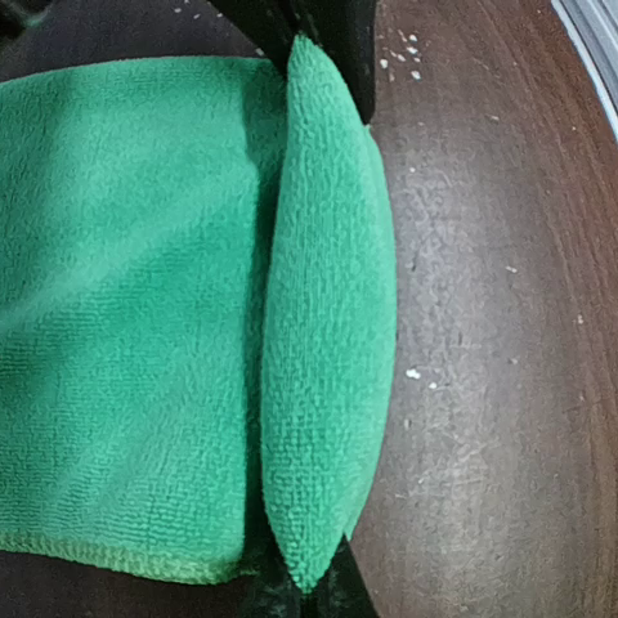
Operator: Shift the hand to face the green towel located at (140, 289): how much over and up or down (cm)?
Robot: left by 4.3 centimeters / up by 5.1 centimeters
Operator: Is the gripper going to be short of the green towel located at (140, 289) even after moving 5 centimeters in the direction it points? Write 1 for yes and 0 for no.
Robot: 0
